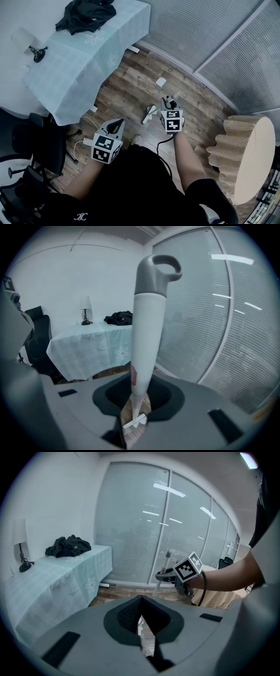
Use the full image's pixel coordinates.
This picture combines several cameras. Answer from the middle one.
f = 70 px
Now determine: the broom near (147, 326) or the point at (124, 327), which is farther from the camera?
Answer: The point at (124, 327).
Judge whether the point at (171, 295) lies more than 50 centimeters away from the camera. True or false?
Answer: True.
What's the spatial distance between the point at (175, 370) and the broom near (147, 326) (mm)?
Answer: 1107 millimeters.
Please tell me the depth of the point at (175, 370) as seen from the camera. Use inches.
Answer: 34.9 inches.
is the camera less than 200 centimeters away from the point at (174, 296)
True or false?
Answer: True.
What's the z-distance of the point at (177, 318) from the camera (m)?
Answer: 0.749 meters.
